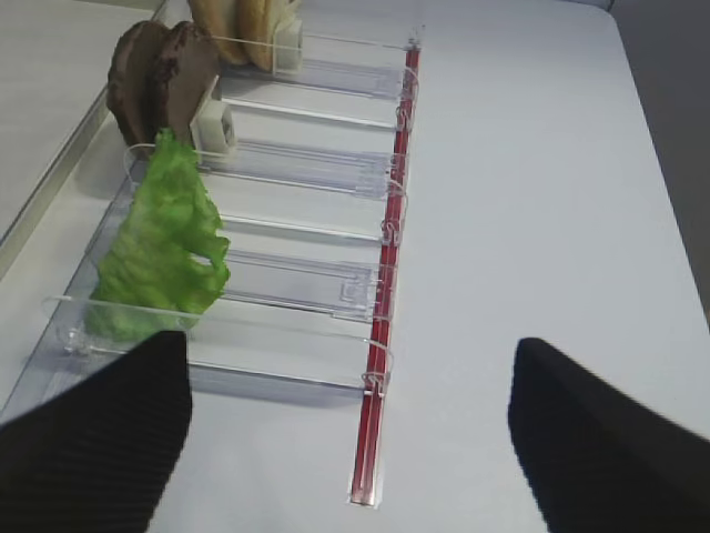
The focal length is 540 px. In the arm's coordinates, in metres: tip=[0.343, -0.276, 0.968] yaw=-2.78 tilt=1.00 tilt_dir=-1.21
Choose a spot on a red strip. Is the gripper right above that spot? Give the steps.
Red strip: at (363, 488)
Going straight down, the gripper lands at: (350, 511)
Gap right in the picture ~ 0.007 m
Gap up in the picture ~ 0.010 m
Picture right, in the arm's axes = (cos(yaw), sin(yaw)) = (cos(-2.78), sin(-2.78)) = (-0.935, -0.354)
Picture up, in the arm's axes = (-sin(yaw), cos(yaw)) = (0.354, -0.935)
Move = gap right * picture right + gap up * picture up = 0.007 * (-0.935, -0.354) + 0.010 * (0.354, -0.935) = (-0.003, -0.012) m
Goal = tip + move = (0.343, -0.276) + (-0.003, -0.012) = (0.340, -0.288) m
Length of the move = sqrt((-0.003)**2 + (-0.012)**2) = 0.012 m
Lined up (within 0.02 m)? 0.012 < 0.02, so yes
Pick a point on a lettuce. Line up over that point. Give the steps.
Lettuce: at (163, 261)
Going straight down, the gripper lands at: (350, 511)
Gap right in the picture ~ -0.097 m
Gap up in the picture ~ 0.107 m
Picture right, in the arm's axes = (cos(yaw), sin(yaw)) = (cos(-2.78), sin(-2.78)) = (-0.935, -0.354)
Picture up, in the arm's axes = (-sin(yaw), cos(yaw)) = (0.354, -0.935)
Move = gap right * picture right + gap up * picture up = -0.097 * (-0.935, -0.354) + 0.107 * (0.354, -0.935) = (0.129, -0.066) m
Goal = tip + move = (0.343, -0.276) + (0.129, -0.066) = (0.472, -0.342) m
Length of the move = sqrt(0.129**2 + (-0.066)**2) = 0.145 m
Already lined up (within 0.02 m)? 0.145 >= 0.02, so no
